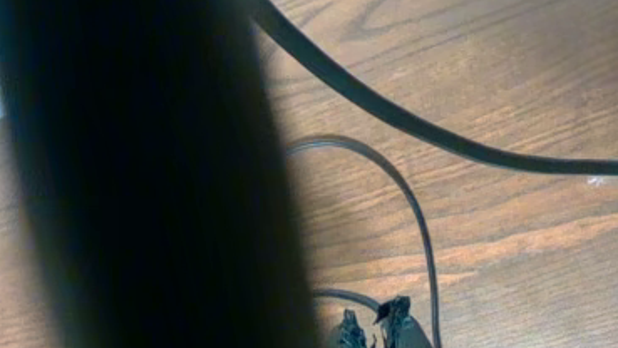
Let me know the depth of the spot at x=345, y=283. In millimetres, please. Estimated at 448 mm.
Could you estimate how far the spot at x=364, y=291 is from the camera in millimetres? Roughly 438 mm.
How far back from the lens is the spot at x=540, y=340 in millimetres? Depth: 365 mm.
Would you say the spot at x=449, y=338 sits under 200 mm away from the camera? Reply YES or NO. NO
